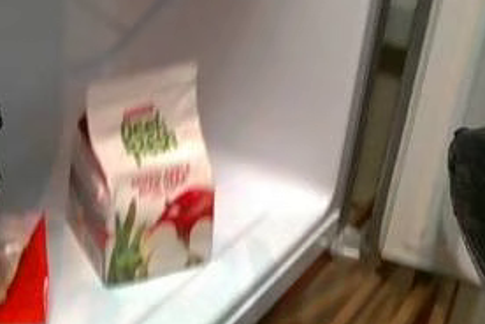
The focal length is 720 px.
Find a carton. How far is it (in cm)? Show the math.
Pixel: (144, 171)
Edge pixels: (123, 79), (151, 277)
Apparent size = √((151 - 123)² + (277 - 79)²) = 200 px
Real size ≈ 11.5 cm
Depth = focal length × real size / apparent size = 720 × 11.5 / 200 = 41.4 cm
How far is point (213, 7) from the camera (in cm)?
52.1
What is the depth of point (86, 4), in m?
0.49
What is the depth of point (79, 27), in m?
0.49
